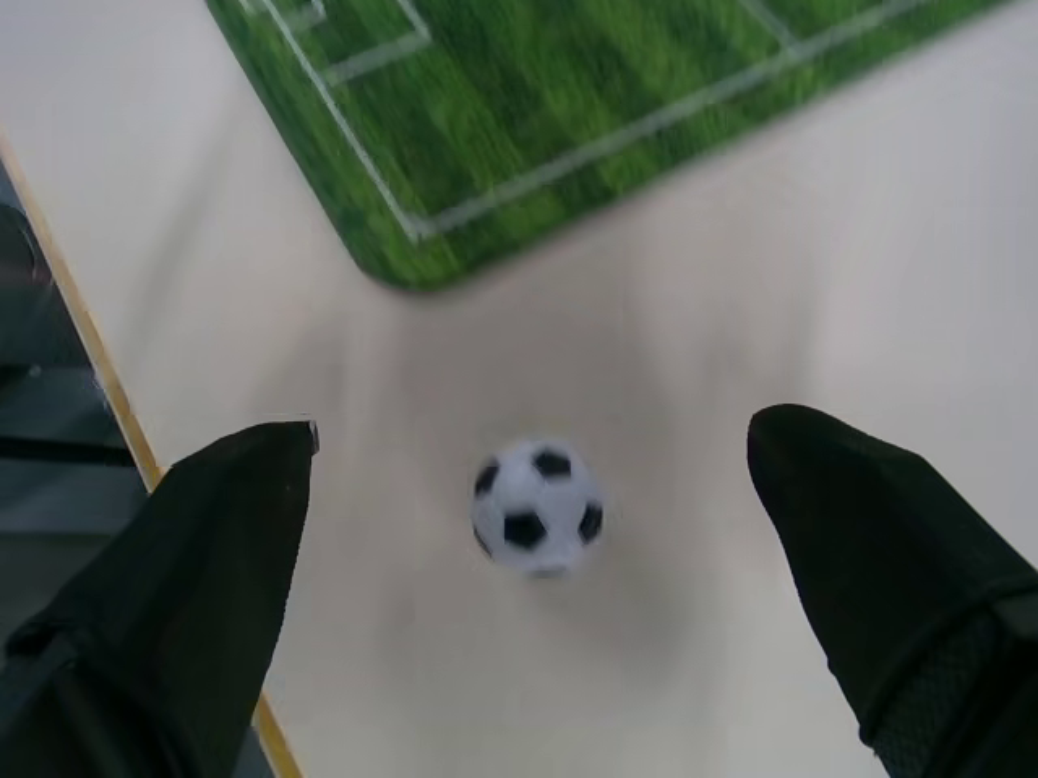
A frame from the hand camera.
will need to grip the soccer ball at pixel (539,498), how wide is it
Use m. I'd say 0.023 m.
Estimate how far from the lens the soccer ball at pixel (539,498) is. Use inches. Its depth is about 4.3 in.
